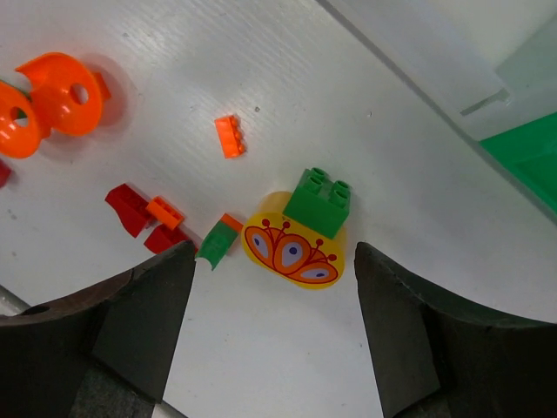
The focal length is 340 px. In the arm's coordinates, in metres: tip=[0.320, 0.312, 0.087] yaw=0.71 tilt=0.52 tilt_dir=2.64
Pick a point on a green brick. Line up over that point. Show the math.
Green brick: pixel (318, 205)
Spot straight below the gripper: (291, 212)
Gap right in the image ≈ 0.014 m
Gap up in the image ≈ 0.005 m
Image right, in the arm's axes = (cos(yaw), sin(yaw)) = (cos(0.71), sin(0.71)) = (0.758, 0.652)
Image up, in the arm's axes = (-sin(yaw), cos(yaw)) = (-0.652, 0.758)
Move = gap right × image right + gap up × image up = 0.014 × (0.758, 0.652) + 0.005 × (-0.652, 0.758) = (0.007, 0.013) m
Target = tip + move = (0.320, 0.312) + (0.007, 0.013) = (0.327, 0.325) m
Distance to move = √(0.007² + 0.013²) = 0.015 m
Lined up before moving (within 0.02 m)? 0.015 < 0.02, so yes
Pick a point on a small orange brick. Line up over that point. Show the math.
Small orange brick: pixel (159, 208)
Spot straight below the gripper: (291, 212)
Gap right in the image ≈ -0.097 m
Gap up in the image ≈ -0.014 m
Image right, in the arm's axes = (cos(yaw), sin(yaw)) = (cos(0.71), sin(0.71)) = (0.758, 0.652)
Image up, in the arm's axes = (-sin(yaw), cos(yaw)) = (-0.652, 0.758)
Move = gap right × image right + gap up × image up = -0.097 × (0.758, 0.652) + (-0.014) × (-0.652, 0.758) = (-0.064, -0.074) m
Target = tip + move = (0.320, 0.312) + (-0.064, -0.074) = (0.256, 0.238) m
Distance to move = √((-0.064)² + (-0.074)²) = 0.098 m
Lined up before moving (within 0.02 m)? 0.098 ≥ 0.02, so no
